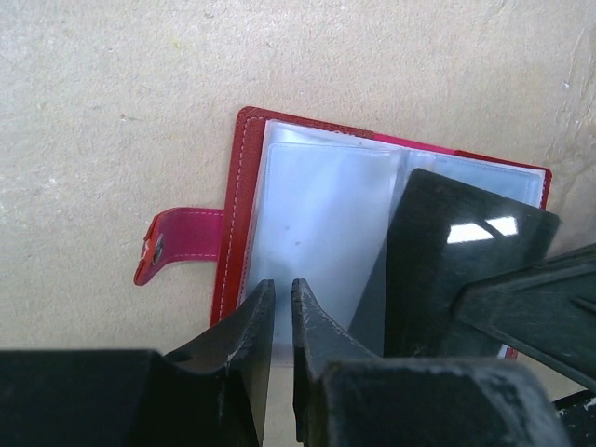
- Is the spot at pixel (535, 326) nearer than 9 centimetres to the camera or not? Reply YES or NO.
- NO
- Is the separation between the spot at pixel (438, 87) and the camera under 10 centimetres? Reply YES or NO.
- NO
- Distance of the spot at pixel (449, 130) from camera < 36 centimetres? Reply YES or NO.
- YES
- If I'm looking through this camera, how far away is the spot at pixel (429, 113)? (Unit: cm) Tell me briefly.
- Estimated at 16.6 centimetres.
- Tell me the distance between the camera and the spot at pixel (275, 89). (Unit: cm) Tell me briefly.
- 14.7 centimetres, roughly.
